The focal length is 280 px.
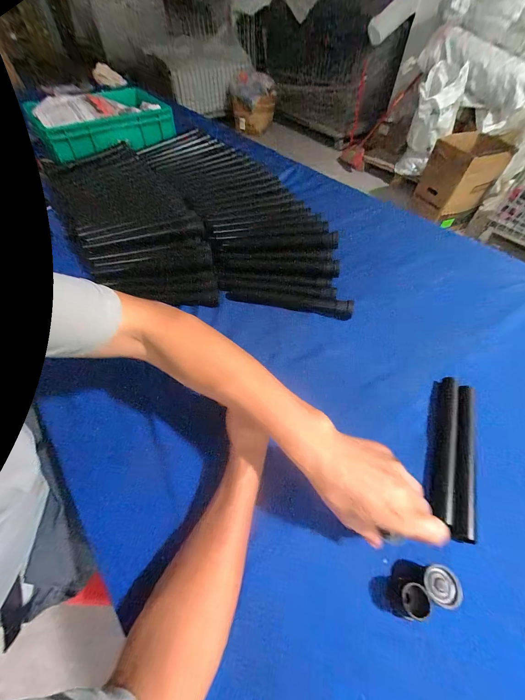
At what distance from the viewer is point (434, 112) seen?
1699mm

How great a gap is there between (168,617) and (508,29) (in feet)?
9.825

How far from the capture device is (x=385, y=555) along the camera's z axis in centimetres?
33.2

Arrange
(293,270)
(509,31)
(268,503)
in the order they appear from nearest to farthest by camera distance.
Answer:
(268,503), (293,270), (509,31)

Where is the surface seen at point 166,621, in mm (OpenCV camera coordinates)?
(-87, 249, 253)

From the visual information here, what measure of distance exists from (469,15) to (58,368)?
9.296 ft

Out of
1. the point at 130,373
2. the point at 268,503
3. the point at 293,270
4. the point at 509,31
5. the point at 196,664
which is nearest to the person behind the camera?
the point at 196,664

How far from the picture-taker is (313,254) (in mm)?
575

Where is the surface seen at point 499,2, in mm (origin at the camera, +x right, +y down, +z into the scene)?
(1327, -1948, 1546)

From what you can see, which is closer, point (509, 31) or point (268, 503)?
point (268, 503)

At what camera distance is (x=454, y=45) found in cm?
165.5

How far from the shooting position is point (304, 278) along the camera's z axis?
1.873ft

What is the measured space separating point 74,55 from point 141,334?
186.8cm

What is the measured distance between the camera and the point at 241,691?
282 mm

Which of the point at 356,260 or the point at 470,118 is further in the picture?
the point at 470,118

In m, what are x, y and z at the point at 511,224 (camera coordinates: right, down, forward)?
(1.465, -0.738, 1.625)

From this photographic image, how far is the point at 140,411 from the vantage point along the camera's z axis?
426mm

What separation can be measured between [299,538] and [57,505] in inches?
14.91

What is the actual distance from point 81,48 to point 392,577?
2.146 m

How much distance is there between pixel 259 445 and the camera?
0.338 m

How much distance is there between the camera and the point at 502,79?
174.7cm

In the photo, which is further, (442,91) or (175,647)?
(442,91)

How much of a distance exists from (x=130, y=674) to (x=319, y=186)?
1.148m
